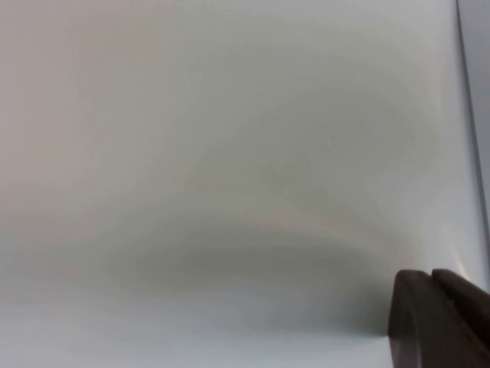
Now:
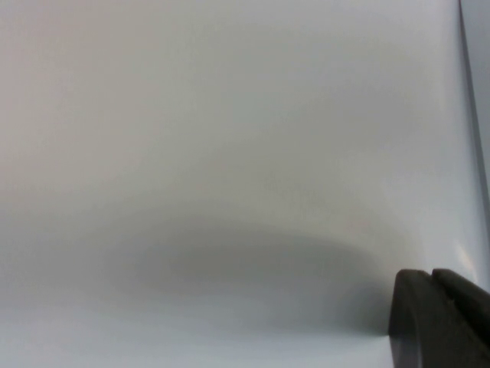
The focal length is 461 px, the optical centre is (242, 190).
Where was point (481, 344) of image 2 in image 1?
on the gripper
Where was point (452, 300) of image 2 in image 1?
on the gripper
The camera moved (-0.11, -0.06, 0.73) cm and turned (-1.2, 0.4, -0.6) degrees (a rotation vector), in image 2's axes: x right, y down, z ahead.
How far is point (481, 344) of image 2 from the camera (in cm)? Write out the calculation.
Match in image 1: it moves with the camera, so can't triangulate
Depth by eye ≈ 8.0 cm
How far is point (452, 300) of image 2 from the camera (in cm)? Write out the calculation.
Match in image 1: it moves with the camera, so can't triangulate
Depth by eye ≈ 9.5 cm
